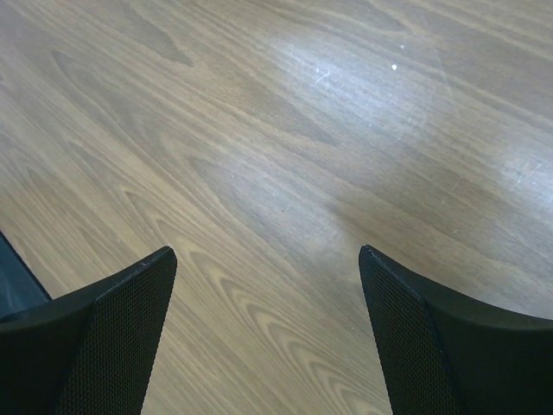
**Depth estimate for the table located at (259, 130), please. (Unit: mm)**
237 millimeters

**what is distance of the spot at pixel (233, 366) to the camera
(Unit: mm)**
269 millimeters

**Find the distance between the spot at pixel (378, 103) and the camera. (Unit: mm)**
197 millimeters

**Seen from the camera, which is farther off, the spot at pixel (34, 76) or the spot at pixel (251, 254)?**
the spot at pixel (34, 76)

